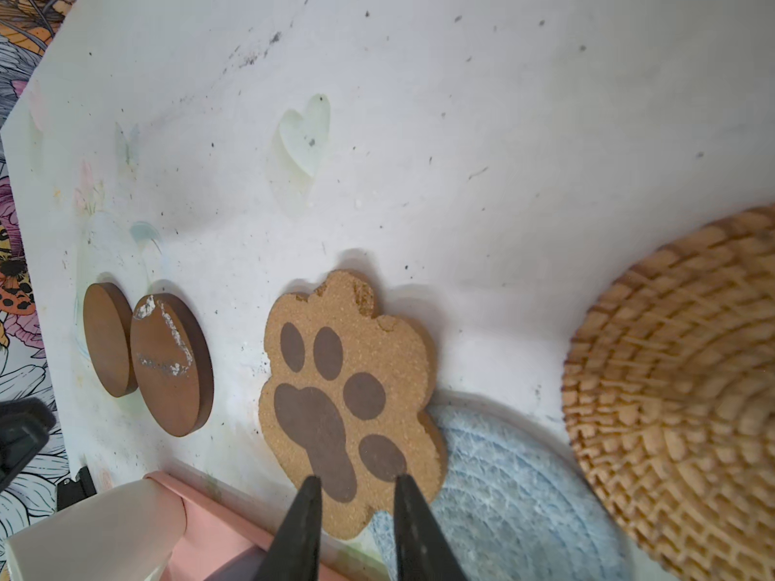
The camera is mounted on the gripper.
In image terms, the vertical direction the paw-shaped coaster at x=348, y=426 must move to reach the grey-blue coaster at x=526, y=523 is down.
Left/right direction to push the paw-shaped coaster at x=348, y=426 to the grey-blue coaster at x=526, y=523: right.
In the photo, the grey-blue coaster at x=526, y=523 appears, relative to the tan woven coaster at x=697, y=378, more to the left.
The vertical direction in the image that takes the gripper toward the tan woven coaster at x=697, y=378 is up.
